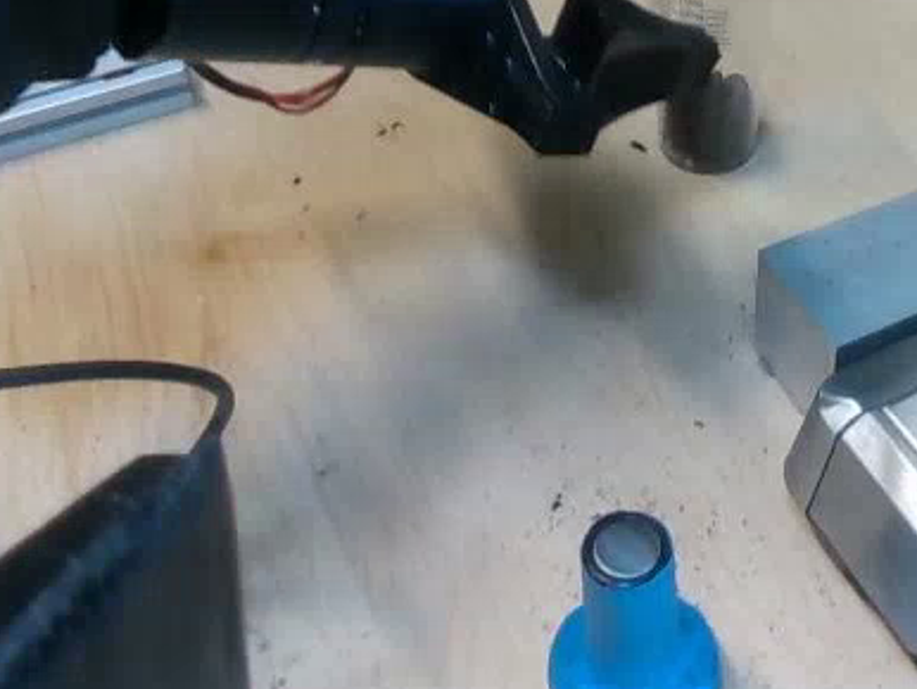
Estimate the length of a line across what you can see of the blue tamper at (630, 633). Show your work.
Physical size: about 4.7 cm
Edge pixels: (567, 615), (720, 661)
Size in pixels = sqrt((720 - 567)^2 + (661 - 615)^2) = 160 px
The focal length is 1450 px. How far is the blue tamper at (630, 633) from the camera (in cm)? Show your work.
Distance = focal length * physical size / size in pixels = 1450 * 4.7 / 160 = 42.6 cm
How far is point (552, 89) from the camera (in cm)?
44.0
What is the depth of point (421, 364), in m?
0.52
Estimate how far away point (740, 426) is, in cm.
50.1
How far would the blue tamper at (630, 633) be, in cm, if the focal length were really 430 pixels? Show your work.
Distance = focal length * physical size / size in pixels = 430 * 4.7 / 160 = 12.6 cm
